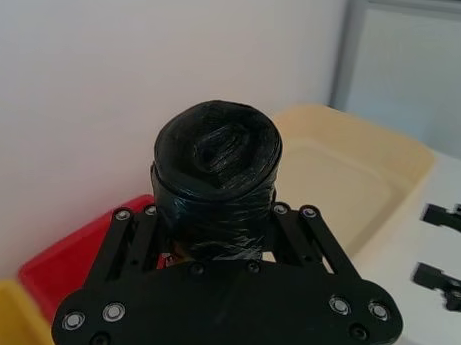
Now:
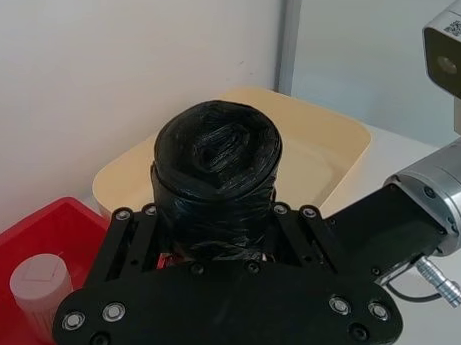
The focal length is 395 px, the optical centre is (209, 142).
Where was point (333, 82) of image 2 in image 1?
[389, 104]
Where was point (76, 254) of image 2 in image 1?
hidden
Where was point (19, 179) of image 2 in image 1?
[106, 175]
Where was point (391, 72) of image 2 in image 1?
[451, 98]
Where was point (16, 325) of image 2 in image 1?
hidden
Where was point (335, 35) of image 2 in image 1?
[395, 59]
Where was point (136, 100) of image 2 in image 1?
hidden
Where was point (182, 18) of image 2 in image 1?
[255, 37]
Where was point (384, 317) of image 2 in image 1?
on the gripper
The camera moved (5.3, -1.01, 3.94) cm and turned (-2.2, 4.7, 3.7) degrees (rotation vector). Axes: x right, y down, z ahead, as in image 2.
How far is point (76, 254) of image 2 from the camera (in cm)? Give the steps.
Same point in image 1: hidden, so can't triangulate
Depth by eye ~ 48.4 cm
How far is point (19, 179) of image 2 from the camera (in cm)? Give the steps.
Same point in image 1: (106, 175)
Lens distortion: small
Corrected for the turn = (106, 175) rotated by (2.2, -4.7, -3.7) degrees = (73, 168)
Parallax in x = 73 - 19 = 54 px
Pixels from centre = 73 - 209 = -136 px
Depth = (focal length * move right - pixels from centre * move ahead) / parallax = (395 * 5.3 - (-136) * 3.94) / 54 = (2093.5 - (-535.84)) / 54 = 2629.34 / 54 = 48.7 cm
